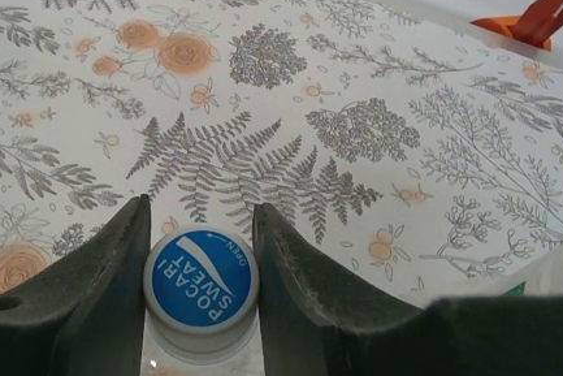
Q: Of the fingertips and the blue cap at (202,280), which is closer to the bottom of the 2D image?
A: the blue cap at (202,280)
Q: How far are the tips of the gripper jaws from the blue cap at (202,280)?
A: 1in
